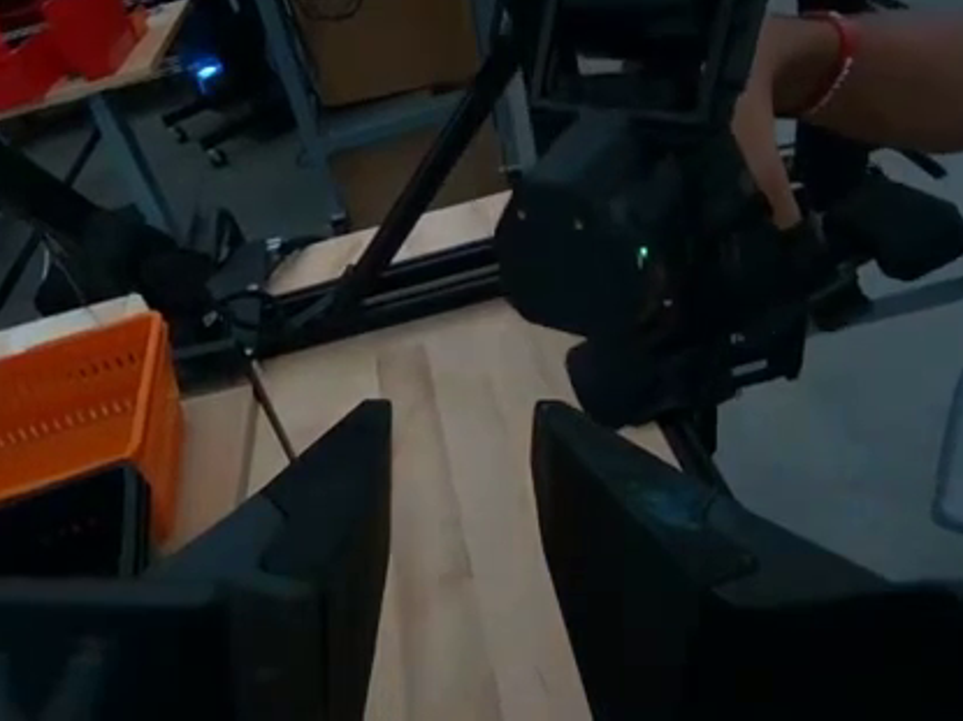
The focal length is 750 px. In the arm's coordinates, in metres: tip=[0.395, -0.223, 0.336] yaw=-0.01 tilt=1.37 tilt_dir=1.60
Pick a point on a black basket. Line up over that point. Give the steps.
Black basket: pixel (68, 532)
Where the gripper would land: below the picture
Gap right in the picture ≈ -0.189 m
Gap up in the picture ≈ 0.139 m
Picture right, in the arm's axes = (cos(yaw), sin(yaw)) = (cos(-0.01), sin(-0.01)) = (1.000, -0.010)
Picture up, in the arm's axes = (-sin(yaw), cos(yaw)) = (0.010, 1.000)
Move = gap right · picture right + gap up · picture up = -0.189 · (1.000, -0.010) + 0.139 · (0.010, 1.000) = (-0.188, 0.141) m
New position = tip + move = (0.395, -0.223) + (-0.188, 0.141) = (0.207, -0.082) m
Length of the move = √((-0.188)² + 0.141²) = 0.235 m
Already lined up (within 0.02 m)? 0.235 ≥ 0.02, so no
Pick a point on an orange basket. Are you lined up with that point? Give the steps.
Orange basket: pixel (59, 411)
Where the gripper would land: below the picture
Gap right in the picture ≈ -0.244 m
Gap up in the picture ≈ 0.247 m
Picture right, in the arm's axes = (cos(yaw), sin(yaw)) = (cos(-0.01), sin(-0.01)) = (1.000, -0.010)
Picture up, in the arm's axes = (-sin(yaw), cos(yaw)) = (0.010, 1.000)
Move = gap right · picture right + gap up · picture up = -0.244 · (1.000, -0.010) + 0.247 · (0.010, 1.000) = (-0.242, 0.249) m
New position = tip + move = (0.395, -0.223) + (-0.242, 0.249) = (0.153, 0.026) m
Length of the move = √((-0.242)² + 0.249²) = 0.347 m
Lined up (within 0.02 m)? 0.347 ≥ 0.02, so no
